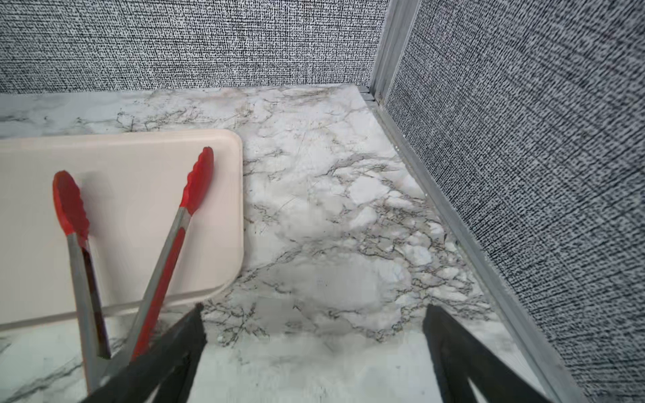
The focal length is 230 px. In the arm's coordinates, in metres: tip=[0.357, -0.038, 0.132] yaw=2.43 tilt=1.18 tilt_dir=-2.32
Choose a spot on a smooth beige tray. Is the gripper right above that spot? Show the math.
Smooth beige tray: pixel (128, 171)
Going straight down, the gripper lands at: (302, 364)
Error right in the image ≈ -0.224 m
Error up in the image ≈ 0.178 m
Image right, in the arm's axes = (cos(yaw), sin(yaw)) = (cos(2.43), sin(2.43)) = (-0.757, 0.653)
Image up, in the arm's axes = (-sin(yaw), cos(yaw)) = (-0.653, -0.757)
Move = error right × image right + error up × image up = -0.224 × (-0.757, 0.653) + 0.178 × (-0.653, -0.757) = (0.053, -0.281) m
Goal = tip + move = (0.357, -0.038) + (0.053, -0.281) = (0.410, -0.319) m
Length of the move = √(0.053² + (-0.281)²) = 0.286 m
Lined up (within 0.02 m)? 0.286 ≥ 0.02, so no
